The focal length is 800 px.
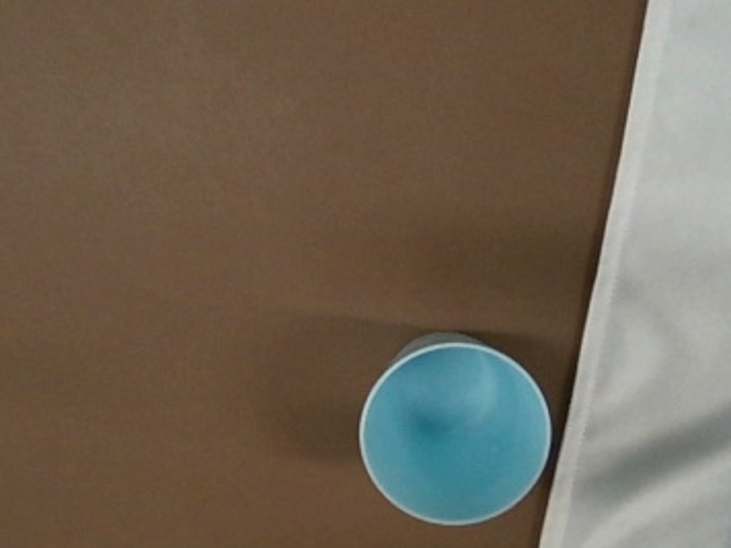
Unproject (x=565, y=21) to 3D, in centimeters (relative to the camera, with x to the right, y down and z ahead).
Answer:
(9.2, -11.5, 38.2)

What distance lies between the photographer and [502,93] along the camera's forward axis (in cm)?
38.6

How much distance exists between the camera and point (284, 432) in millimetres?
406

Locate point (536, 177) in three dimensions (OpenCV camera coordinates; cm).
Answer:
(8.2, -4.5, 38.9)

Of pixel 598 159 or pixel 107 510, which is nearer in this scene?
pixel 598 159

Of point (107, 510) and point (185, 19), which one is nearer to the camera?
point (185, 19)

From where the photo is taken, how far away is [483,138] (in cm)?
38.8

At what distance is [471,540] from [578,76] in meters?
0.24

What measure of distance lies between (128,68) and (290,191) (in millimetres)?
96

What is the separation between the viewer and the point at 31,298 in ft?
1.32

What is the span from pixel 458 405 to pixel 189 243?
0.517ft

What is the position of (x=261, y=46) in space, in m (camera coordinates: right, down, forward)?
(-0.049, -0.106, 0.386)

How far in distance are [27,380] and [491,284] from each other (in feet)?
0.80

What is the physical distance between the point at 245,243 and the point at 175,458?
0.392 feet

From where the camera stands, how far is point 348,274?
0.40 metres

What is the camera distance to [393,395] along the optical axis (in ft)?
1.31

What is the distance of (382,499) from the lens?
40.9 centimetres

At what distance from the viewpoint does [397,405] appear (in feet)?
1.31

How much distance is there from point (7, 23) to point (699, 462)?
404 millimetres

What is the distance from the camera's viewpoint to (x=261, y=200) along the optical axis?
39.4 cm
